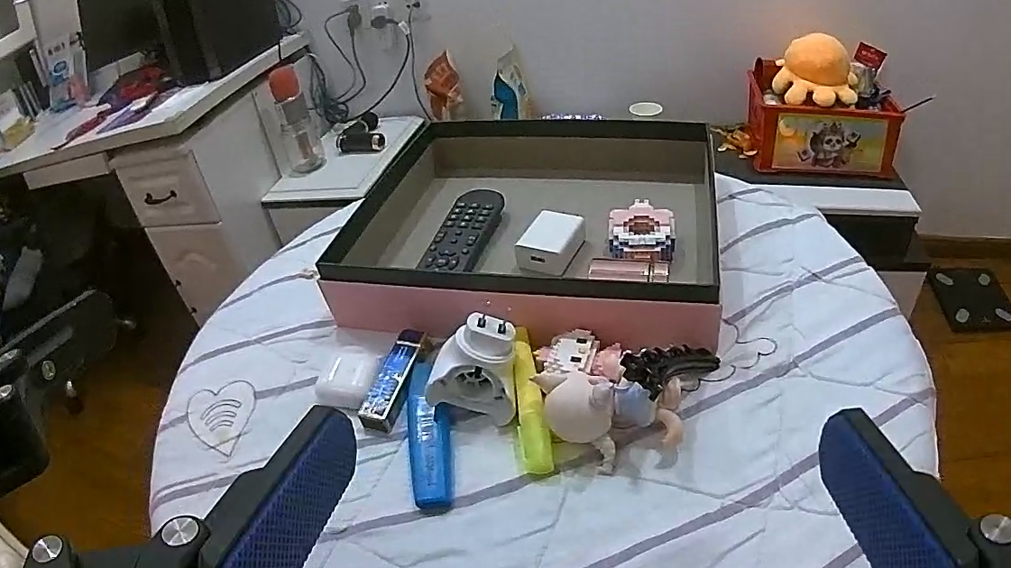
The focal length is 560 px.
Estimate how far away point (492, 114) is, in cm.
126.3
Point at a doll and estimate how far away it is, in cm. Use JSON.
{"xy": [594, 405], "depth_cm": 28.4}
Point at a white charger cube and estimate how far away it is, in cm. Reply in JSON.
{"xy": [550, 244], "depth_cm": 41.6}
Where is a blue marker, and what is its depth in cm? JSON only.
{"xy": [430, 453], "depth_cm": 29.4}
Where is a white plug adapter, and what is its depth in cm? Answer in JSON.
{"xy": [472, 373], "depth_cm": 32.0}
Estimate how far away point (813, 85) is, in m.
1.04
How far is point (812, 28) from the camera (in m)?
1.15
